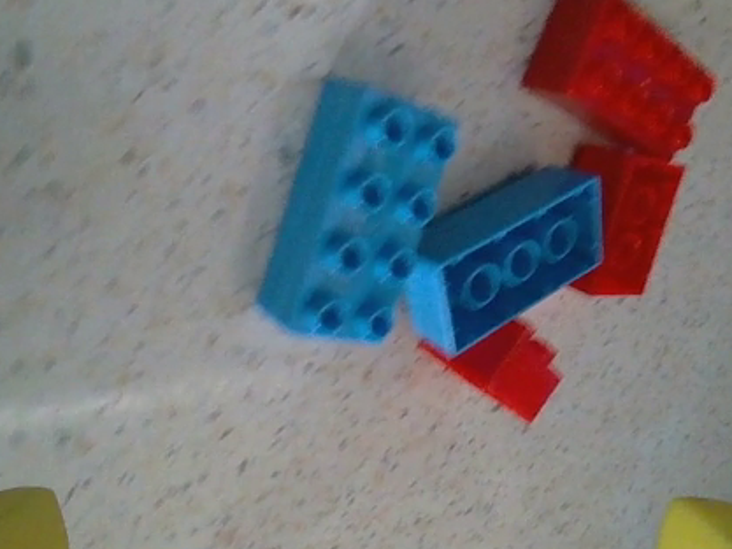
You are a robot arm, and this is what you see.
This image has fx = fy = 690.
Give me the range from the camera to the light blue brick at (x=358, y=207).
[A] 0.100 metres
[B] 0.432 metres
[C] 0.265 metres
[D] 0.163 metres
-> [D]
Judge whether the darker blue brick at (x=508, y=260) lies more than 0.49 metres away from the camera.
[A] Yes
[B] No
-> [B]
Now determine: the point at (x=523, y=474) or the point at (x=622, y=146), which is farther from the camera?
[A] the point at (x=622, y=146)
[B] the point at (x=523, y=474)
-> [B]
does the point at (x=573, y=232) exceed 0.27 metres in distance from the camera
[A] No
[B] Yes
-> [A]
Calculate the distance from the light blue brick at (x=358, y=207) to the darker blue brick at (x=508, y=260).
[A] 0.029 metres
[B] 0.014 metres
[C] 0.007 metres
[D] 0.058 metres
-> [D]
